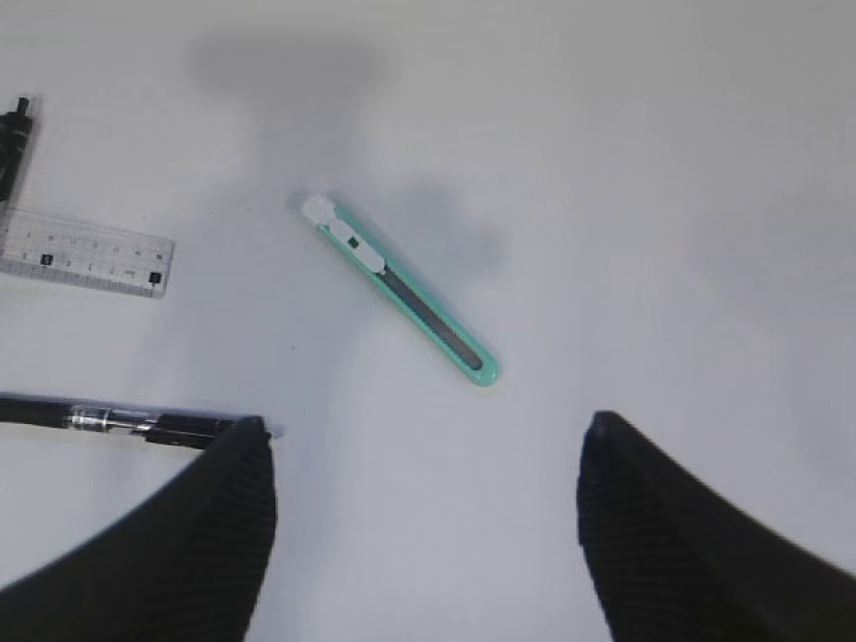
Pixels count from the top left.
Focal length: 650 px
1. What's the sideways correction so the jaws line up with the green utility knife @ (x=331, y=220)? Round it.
4cm to the left
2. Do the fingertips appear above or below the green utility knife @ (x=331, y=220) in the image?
below
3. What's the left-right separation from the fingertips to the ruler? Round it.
18cm to the left
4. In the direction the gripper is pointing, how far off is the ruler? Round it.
21cm
